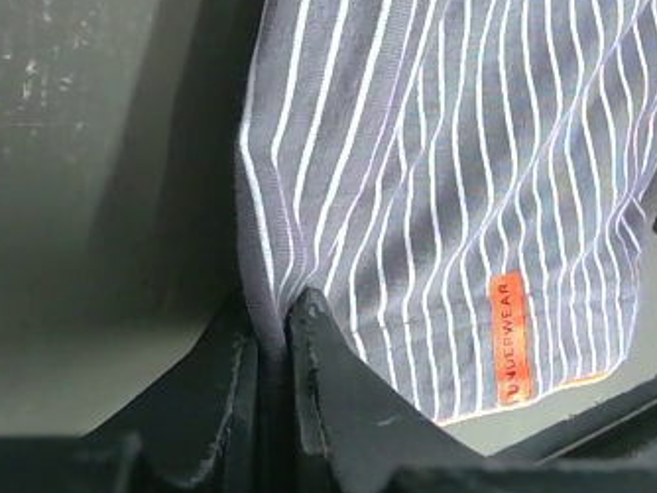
Looking at this photo, what's the depth of pixel (583, 54) in mm? Tell me briefly.
Answer:
Roughly 183 mm.
Has pixel (26, 415) got more than 270 mm of space between it and the camera? (Y/N)
Answer:
N
What depth does the camera see pixel (457, 311) at in mm? Tell me briefly.
Answer:
It's roughly 176 mm from the lens.
